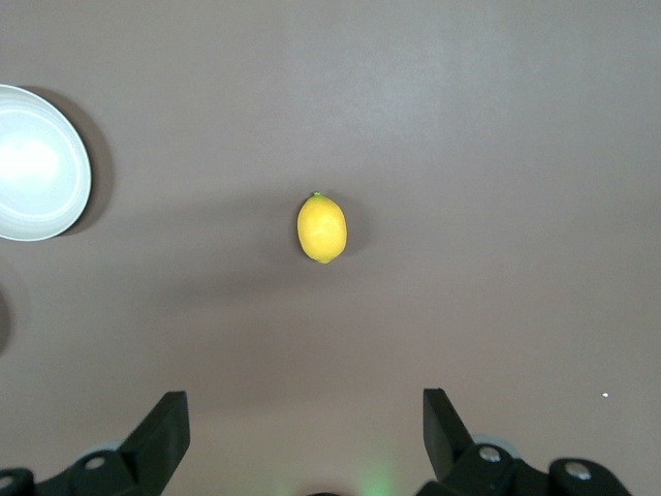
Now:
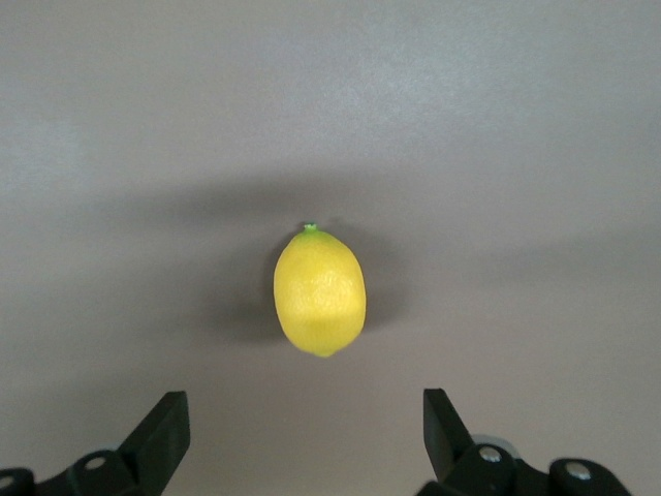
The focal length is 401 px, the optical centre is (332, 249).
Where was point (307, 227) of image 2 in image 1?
[315, 194]
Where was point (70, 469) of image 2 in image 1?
on the gripper
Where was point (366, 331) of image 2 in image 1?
[347, 255]
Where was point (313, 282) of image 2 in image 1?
[319, 220]
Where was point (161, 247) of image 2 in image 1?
[232, 205]
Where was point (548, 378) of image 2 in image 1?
[454, 286]
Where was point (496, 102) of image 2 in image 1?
[416, 127]
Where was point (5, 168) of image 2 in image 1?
[148, 161]
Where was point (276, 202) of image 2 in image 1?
[298, 180]
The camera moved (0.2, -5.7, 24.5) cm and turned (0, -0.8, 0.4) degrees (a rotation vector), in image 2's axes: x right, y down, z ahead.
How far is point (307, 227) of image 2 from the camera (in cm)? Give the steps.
Same point in image 1: (315, 194)
Lens distortion: small
Without the rotation = (315, 194) rotated by (0, 0.8, -0.4) degrees = (320, 194)
Parallax in y = 194 - 227 = -33 px
Pixels from centre = 194 - 249 = -55 px
Depth = (focal length × move down - pixels from centre × move ahead) / parallax = (401 × (-5.7) - (-55) × 24.5) / (-33) = (-2285.7 - (-1347.5)) / (-33) = -938.2 / (-33) = 28.4 cm
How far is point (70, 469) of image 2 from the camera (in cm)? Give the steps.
Same point in image 1: it moves with the camera, so can't triangulate
Depth by eye ≈ 10.1 cm
